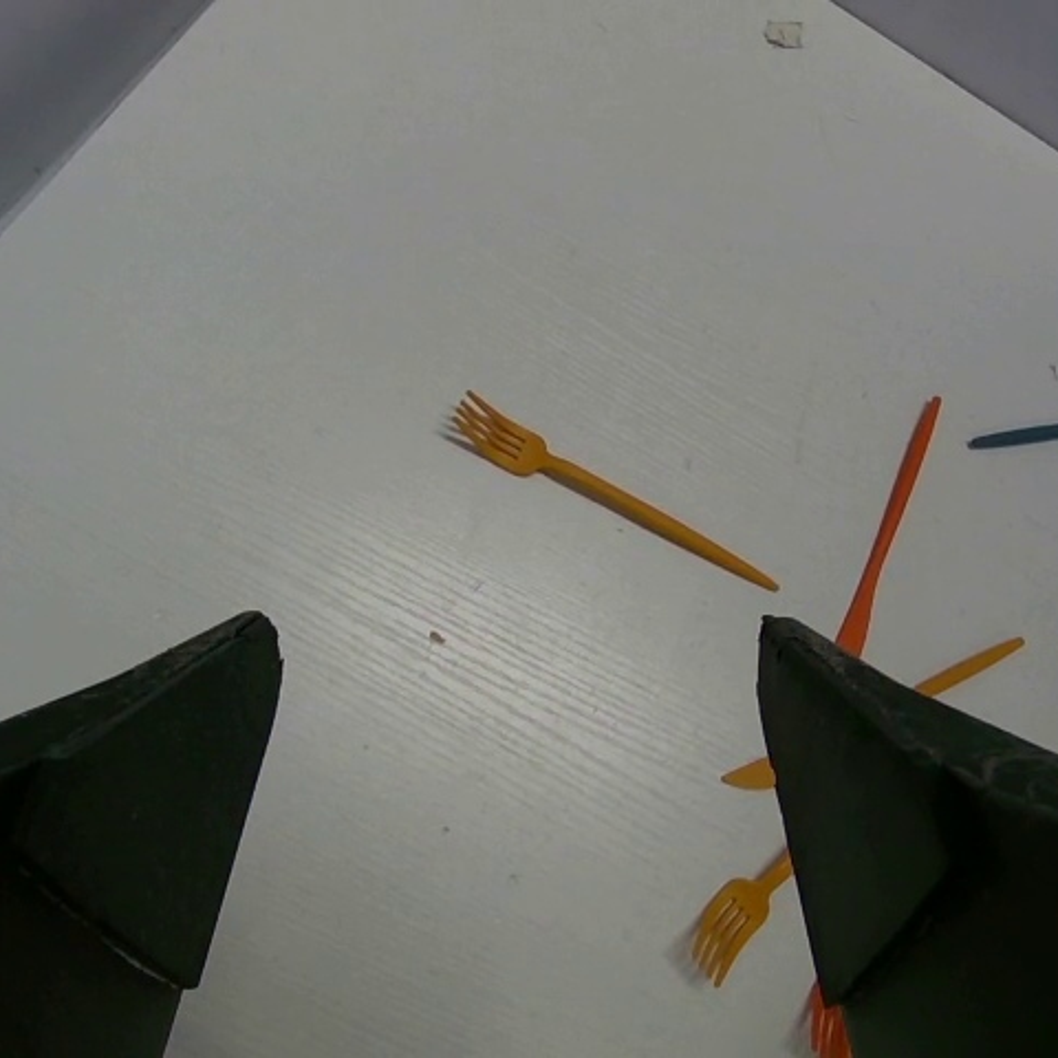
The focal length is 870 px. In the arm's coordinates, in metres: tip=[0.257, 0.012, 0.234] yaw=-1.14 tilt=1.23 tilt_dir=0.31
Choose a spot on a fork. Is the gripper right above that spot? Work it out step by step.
Fork: at (735, 913)
Going straight down, the gripper lands at: (370, 746)
Offset right in the picture ≈ 0.159 m
Offset up in the picture ≈ -0.068 m
Picture right, in the arm's axes = (cos(yaw), sin(yaw)) = (cos(-1.14), sin(-1.14)) = (0.418, -0.909)
Picture up, in the arm's axes = (-sin(yaw), cos(yaw)) = (0.909, 0.418)
Move = offset right × picture right + offset up × picture up = 0.159 × (0.418, -0.909) + (-0.068) × (0.909, 0.418) = (0.005, -0.173) m
New position = tip + move = (0.257, 0.012) + (0.005, -0.173) = (0.262, -0.161) m
Length of the move = √(0.005² + (-0.173)²) = 0.173 m
Lined up (within 0.02 m)? 0.173 ≥ 0.02, so no
